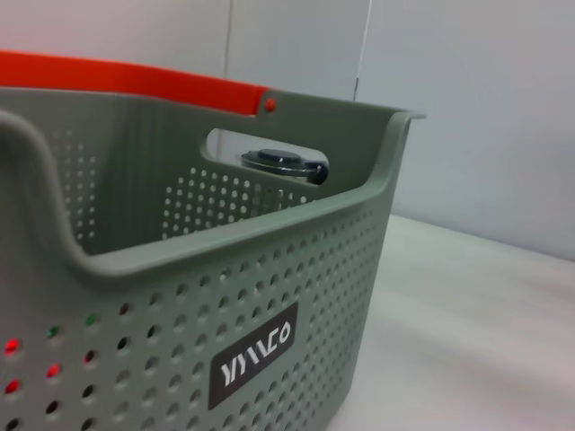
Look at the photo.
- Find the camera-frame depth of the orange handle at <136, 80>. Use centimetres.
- That's 43.8cm.
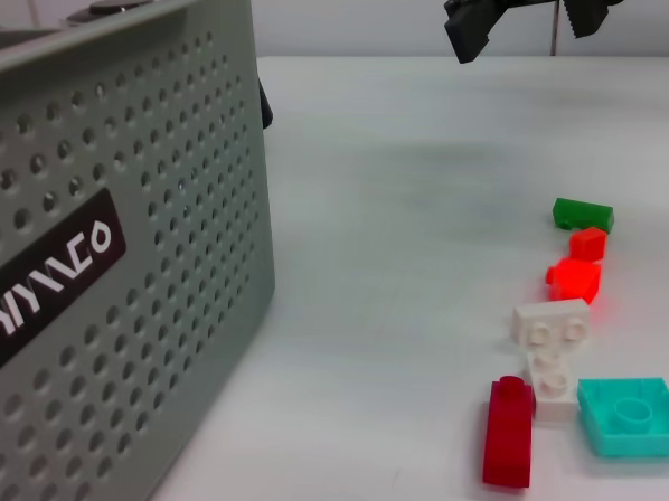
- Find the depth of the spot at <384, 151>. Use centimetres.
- That's 54.1cm.
